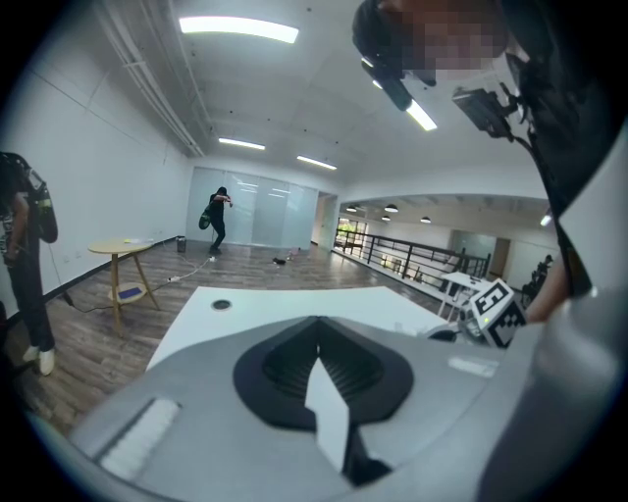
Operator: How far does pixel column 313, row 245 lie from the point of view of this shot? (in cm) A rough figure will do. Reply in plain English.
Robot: The depth of pixel column 313, row 245 is 613 cm.
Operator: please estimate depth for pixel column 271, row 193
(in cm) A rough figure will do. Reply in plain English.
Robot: Pixel column 271, row 193 sits 433 cm from the camera.
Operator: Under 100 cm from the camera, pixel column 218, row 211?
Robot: No.
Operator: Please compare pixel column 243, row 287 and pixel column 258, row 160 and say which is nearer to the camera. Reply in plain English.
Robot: Of the two, pixel column 243, row 287 and pixel column 258, row 160, the one nearest the camera is pixel column 243, row 287.
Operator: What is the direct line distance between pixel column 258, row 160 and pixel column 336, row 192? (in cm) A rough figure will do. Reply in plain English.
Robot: distance from pixel column 258, row 160 to pixel column 336, row 192 is roughly 282 cm
